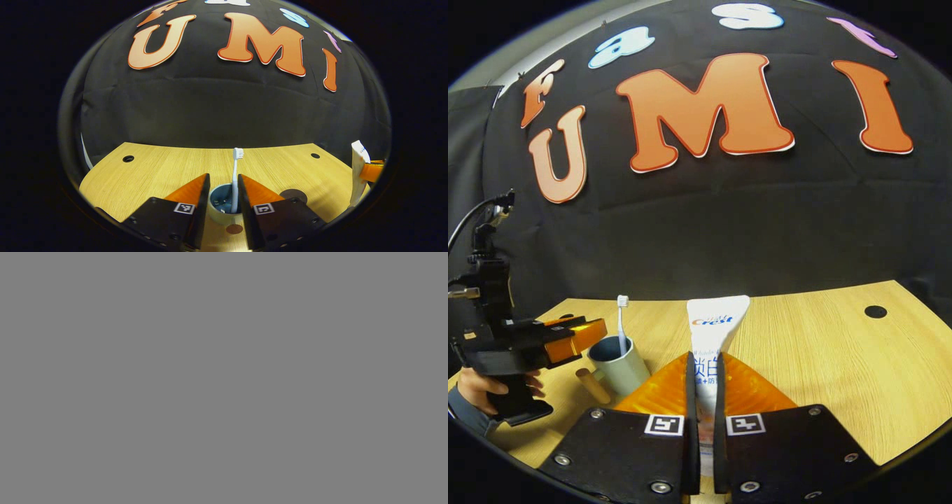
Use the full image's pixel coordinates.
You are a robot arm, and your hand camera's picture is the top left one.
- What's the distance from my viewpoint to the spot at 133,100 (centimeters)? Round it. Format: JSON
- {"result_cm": 35}
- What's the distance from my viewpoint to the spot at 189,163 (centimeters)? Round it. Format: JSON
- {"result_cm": 36}
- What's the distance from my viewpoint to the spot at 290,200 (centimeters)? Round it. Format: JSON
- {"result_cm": 6}
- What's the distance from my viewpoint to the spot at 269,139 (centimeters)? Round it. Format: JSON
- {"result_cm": 48}
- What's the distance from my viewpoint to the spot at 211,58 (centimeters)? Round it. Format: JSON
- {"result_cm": 32}
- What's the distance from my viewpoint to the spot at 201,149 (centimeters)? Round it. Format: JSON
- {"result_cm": 46}
